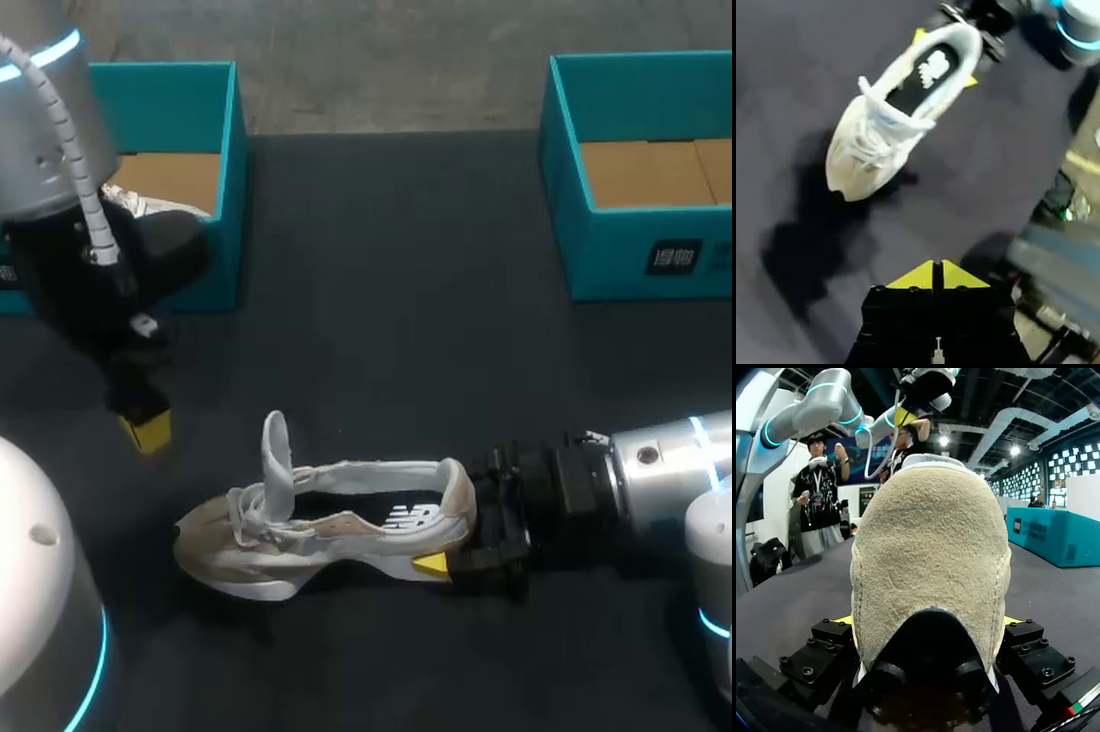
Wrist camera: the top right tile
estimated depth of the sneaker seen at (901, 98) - 13.2 inches
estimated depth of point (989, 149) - 16.4 inches
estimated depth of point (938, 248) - 16.1 inches
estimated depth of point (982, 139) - 16.1 inches
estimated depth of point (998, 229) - 17.2 inches
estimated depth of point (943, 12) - 12.2 inches
